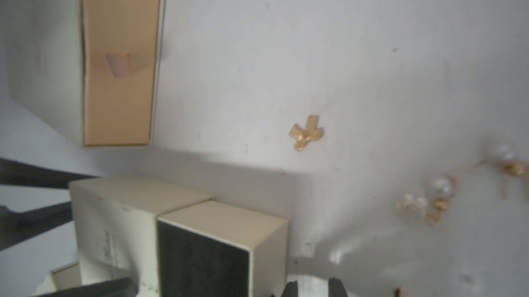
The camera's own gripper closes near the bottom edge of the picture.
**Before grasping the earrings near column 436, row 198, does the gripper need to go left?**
No

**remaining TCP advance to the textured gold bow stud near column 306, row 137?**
Roughly 31 millimeters ahead of the tips.

